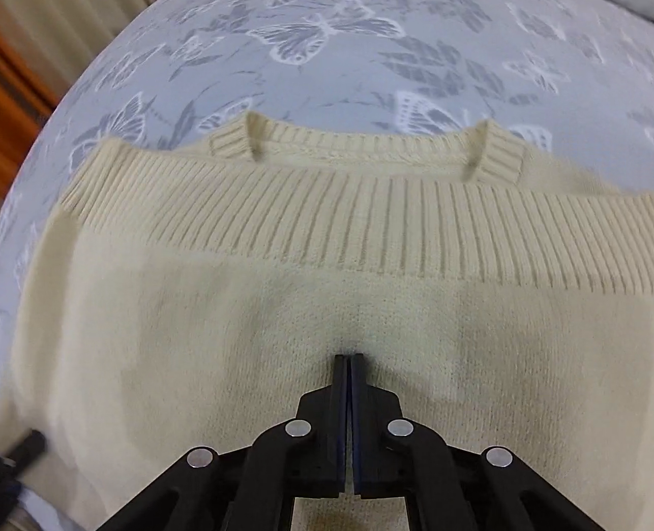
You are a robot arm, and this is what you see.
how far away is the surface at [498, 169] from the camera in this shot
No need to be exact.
Approximately 0.14 meters
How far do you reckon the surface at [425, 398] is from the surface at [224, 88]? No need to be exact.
Approximately 0.28 meters
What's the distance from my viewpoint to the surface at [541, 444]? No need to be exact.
Approximately 0.08 meters
